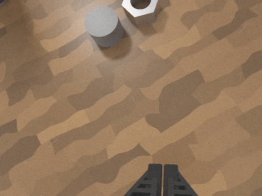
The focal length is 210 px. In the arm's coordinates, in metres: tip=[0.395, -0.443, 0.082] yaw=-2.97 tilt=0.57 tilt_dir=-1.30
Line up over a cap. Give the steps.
Cap: pixel (104, 26)
Going straight down, the gripper lands at: (170, 161)
Offset right in the image ≈ -0.063 m
Offset up in the image ≈ 0.118 m
Image right, in the arm's axes = (cos(yaw), sin(yaw)) = (cos(-2.97), sin(-2.97)) = (-0.985, -0.171)
Image up, in the arm's axes = (-sin(yaw), cos(yaw)) = (0.171, -0.985)
Move = offset right × image right + offset up × image up = -0.063 × (-0.985, -0.171) + 0.118 × (0.171, -0.985) = (0.082, -0.105) m
Goal = tip + move = (0.395, -0.443) + (0.082, -0.105) = (0.477, -0.548) m
Distance to move = √(0.082² + (-0.105)²) = 0.133 m
Lined up already (within 0.02 m)? 0.133 ≥ 0.02, so no
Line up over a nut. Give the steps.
Nut: pixel (141, 14)
Going straight down, the gripper lands at: (170, 161)
Offset right in the image ≈ -0.030 m
Offset up in the image ≈ 0.133 m
Image right, in the arm's axes = (cos(yaw), sin(yaw)) = (cos(-2.97), sin(-2.97)) = (-0.985, -0.171)
Image up, in the arm's axes = (-sin(yaw), cos(yaw)) = (0.171, -0.985)
Move = offset right × image right + offset up × image up = -0.030 × (-0.985, -0.171) + 0.133 × (0.171, -0.985) = (0.052, -0.126) m
Goal = tip + move = (0.395, -0.443) + (0.052, -0.126) = (0.447, -0.569) m
Distance to move = √(0.052² + (-0.126)²) = 0.136 m
Lined up already (within 0.02 m)? 0.136 ≥ 0.02, so no
